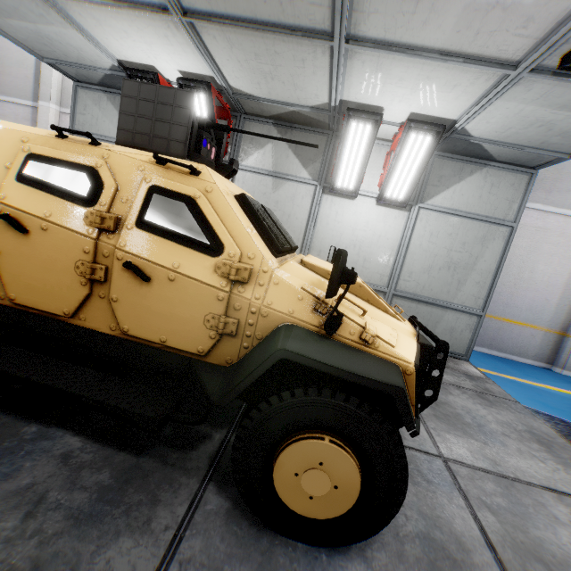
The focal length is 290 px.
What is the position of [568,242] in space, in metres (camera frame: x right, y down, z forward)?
(7.28, -1.11, 7.34)

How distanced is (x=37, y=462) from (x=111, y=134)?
706 centimetres

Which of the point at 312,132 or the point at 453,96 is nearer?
the point at 453,96

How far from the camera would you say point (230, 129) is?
2576 millimetres

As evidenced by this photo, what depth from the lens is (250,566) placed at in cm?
153

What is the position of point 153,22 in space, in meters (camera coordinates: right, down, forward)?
(-1.76, -3.49, 3.80)

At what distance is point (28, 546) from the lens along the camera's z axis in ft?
4.59

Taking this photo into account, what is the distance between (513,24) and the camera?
261cm

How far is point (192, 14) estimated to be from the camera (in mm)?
3463

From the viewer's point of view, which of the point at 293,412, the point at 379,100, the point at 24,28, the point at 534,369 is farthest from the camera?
the point at 534,369

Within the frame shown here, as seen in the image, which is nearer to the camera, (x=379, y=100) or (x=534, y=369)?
(x=379, y=100)

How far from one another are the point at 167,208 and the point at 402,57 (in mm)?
3414

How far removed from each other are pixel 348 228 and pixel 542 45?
3.77m

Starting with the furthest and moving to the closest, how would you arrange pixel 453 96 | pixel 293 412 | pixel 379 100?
pixel 379 100, pixel 453 96, pixel 293 412

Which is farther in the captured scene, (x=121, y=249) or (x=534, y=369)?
(x=534, y=369)

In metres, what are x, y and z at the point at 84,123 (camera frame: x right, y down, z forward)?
(-4.67, -3.76, 6.62)

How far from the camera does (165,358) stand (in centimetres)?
193

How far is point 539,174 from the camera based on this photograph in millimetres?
7207

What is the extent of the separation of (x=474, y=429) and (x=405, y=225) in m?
3.95

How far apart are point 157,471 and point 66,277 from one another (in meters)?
1.45

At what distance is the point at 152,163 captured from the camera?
1.99m

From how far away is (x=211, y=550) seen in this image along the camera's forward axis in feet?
5.11

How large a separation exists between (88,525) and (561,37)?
201 inches
